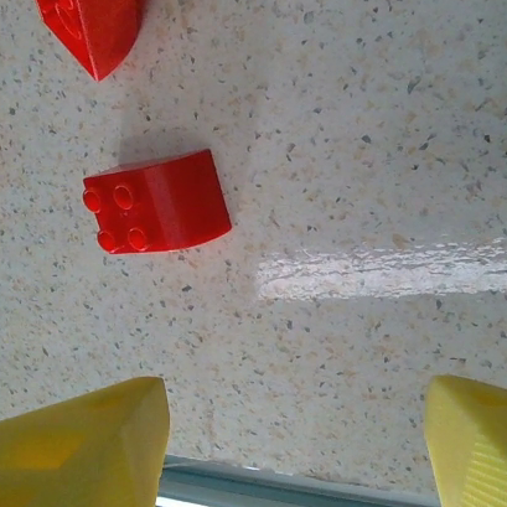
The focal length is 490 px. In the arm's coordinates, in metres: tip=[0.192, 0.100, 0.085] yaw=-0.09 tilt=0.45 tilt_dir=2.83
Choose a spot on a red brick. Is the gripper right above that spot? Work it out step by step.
Red brick: at (156, 202)
Where the gripper would land: (394, 247)
Error right in the image ≈ -0.079 m
Error up in the image ≈ 0.011 m
Image right, in the arm's axes = (cos(yaw), sin(yaw)) = (cos(-0.09), sin(-0.09)) = (0.996, -0.090)
Image up, in the arm's axes = (-sin(yaw), cos(yaw)) = (0.090, 0.996)
Move = error right × image right + error up × image up = -0.079 × (0.996, -0.090) + 0.011 × (0.090, 0.996) = (-0.078, 0.018) m
New position = tip + move = (0.192, 0.100) + (-0.078, 0.018) = (0.114, 0.118) m
Distance to move = √((-0.078)² + 0.018²) = 0.080 m
Lined up (within 0.02 m)? 0.080 ≥ 0.02, so no
